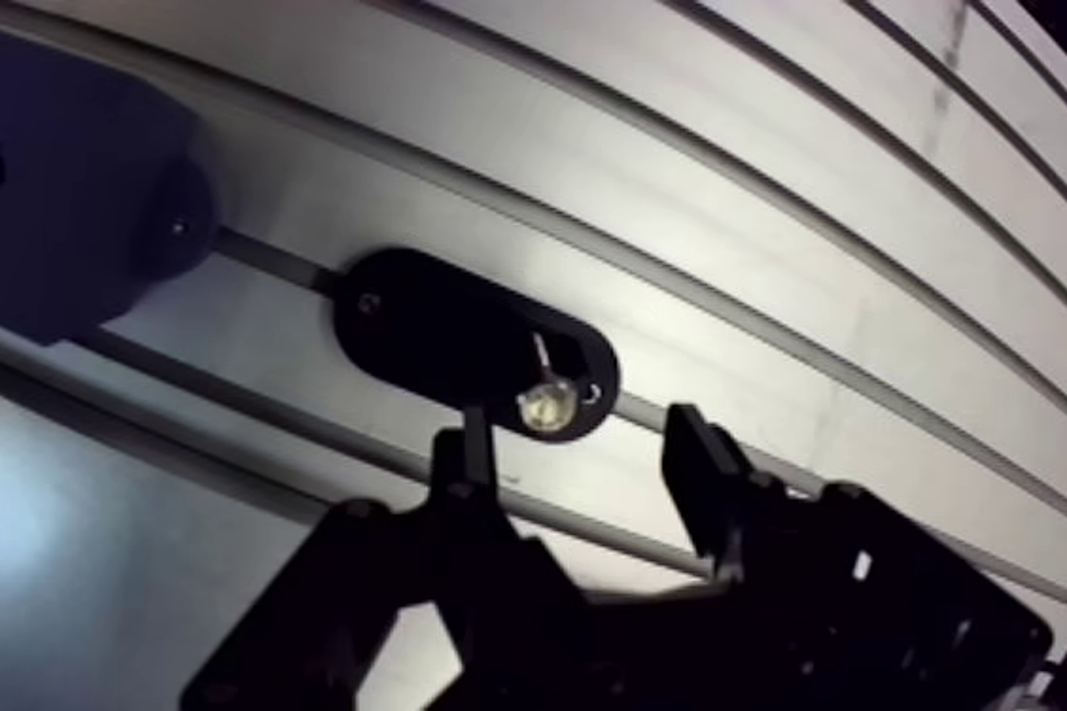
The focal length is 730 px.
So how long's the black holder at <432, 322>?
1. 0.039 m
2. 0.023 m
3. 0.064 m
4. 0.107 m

4. 0.107 m

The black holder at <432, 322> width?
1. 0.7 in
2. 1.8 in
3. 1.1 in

2. 1.8 in

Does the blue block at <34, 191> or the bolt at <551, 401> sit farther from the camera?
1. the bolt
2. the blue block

1. the bolt

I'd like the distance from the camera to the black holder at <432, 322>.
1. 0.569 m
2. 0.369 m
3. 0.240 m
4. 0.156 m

3. 0.240 m

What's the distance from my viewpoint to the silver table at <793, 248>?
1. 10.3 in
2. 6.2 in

1. 10.3 in

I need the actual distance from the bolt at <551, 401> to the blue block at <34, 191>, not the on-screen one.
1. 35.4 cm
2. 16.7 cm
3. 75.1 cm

2. 16.7 cm

